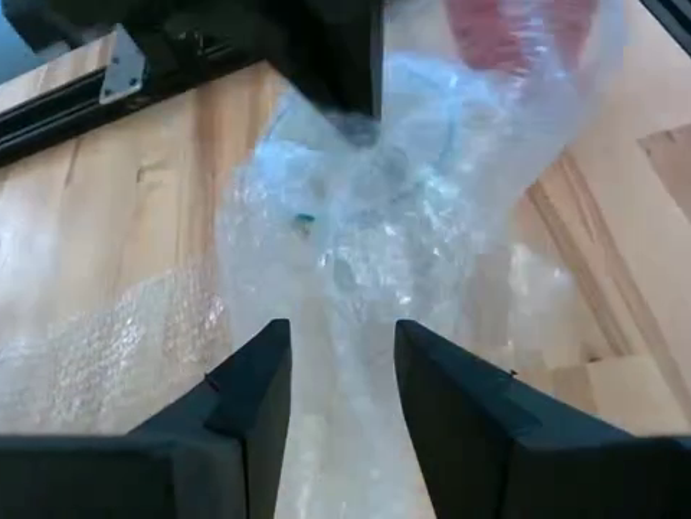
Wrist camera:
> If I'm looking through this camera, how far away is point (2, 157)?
0.485 meters
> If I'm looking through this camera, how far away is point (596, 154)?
0.285 meters
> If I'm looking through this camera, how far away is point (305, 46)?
0.148 meters
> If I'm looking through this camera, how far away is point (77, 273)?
0.367 meters
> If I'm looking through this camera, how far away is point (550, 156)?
0.291 meters
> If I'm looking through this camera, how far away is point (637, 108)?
0.292 meters
